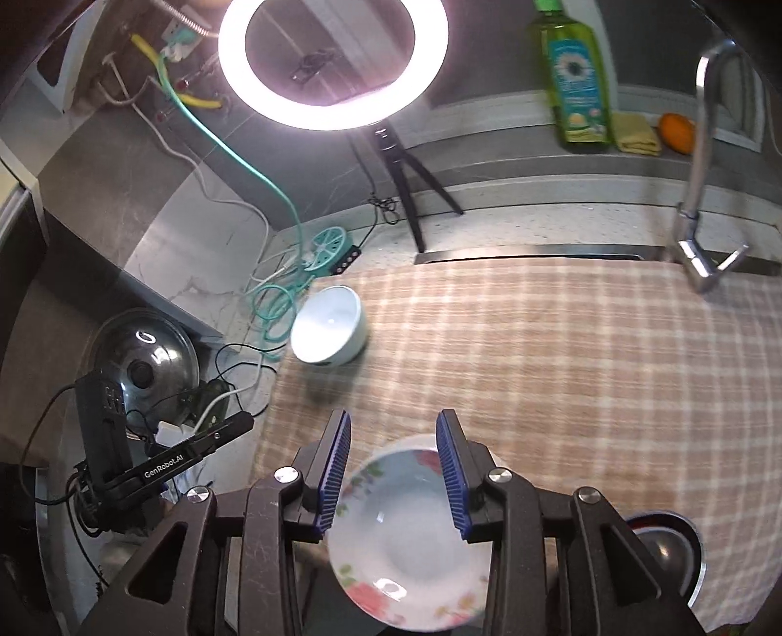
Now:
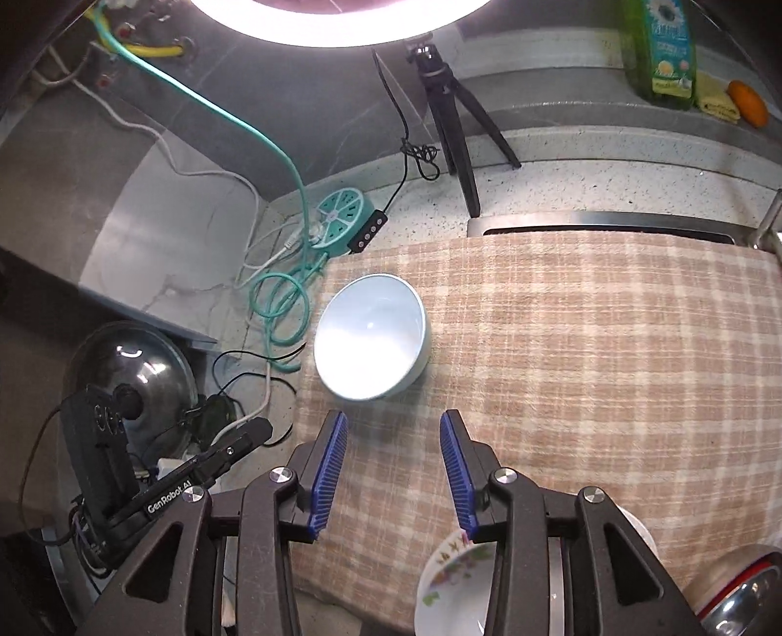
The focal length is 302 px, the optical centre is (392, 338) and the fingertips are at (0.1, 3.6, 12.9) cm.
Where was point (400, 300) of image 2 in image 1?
[350, 303]
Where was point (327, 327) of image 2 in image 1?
[302, 319]
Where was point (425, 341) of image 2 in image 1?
[360, 333]
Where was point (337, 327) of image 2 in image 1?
[305, 322]
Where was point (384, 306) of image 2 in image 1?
[339, 309]
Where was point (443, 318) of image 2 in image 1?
[381, 319]
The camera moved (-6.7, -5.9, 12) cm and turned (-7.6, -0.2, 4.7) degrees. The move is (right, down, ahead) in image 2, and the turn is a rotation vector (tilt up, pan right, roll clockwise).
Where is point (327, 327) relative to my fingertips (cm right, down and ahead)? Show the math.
Same point in image 1: (302, 319)
Lens distortion: small
With the camera's turn undone = (302, 319) rotated by (7.6, 0.2, -4.7) degrees = (299, 286)
Shift in y = 286 - 327 = -41 px
Pixels from centre = 286 - 338 = -52 px
Depth = (focal length · move down - pixels from centre · move ahead) / shift = (302 · (-5.9) - (-52) · 12) / (-41) = (-1781.8 - (-624)) / (-41) = -1157.8 / (-41) = 28.2 cm
Right of the camera = (x - centre x) · depth / focal length = (327 - 392) · 28.2 / 302 = -6.1 cm
Down from the camera = (y - centre y) · depth / focal length = (327 - 338) · 28.2 / 302 = -1.0 cm
Offset = (right, down, depth) - fingertips = (-6.1, -1.0, 28.2) - (0.1, 3.6, 12.9) = (-6.2, -4.6, 15.3) cm
Between the fingers? no
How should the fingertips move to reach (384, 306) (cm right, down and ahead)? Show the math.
Same point in image 1: (339, 309)
Lens distortion: small
With the camera's turn undone = (339, 309) rotated by (7.6, 0.2, -4.7) degrees = (335, 272)
Shift in x = 335 - 384 = -49 px
Pixels from centre = 335 - 392 = -57 px
Depth = (focal length · move right - pixels from centre · move ahead) / shift = (302 · (-6.7) - (-57) · 12) / (-49) = (-2023.4 - (-684)) / (-49) = -1339.4 / (-49) = 27.3 cm
Right of the camera = (x - centre x) · depth / focal length = (384 - 392) · 27.3 / 302 = -0.7 cm
Down from the camera = (y - centre y) · depth / focal length = (306 - 338) · 27.3 / 302 = -2.9 cm
Offset = (right, down, depth) - fingertips = (-0.7, -2.9, 27.3) - (0.1, 3.6, 12.9) = (-0.8, -6.5, 14.4) cm
Between the fingers? no
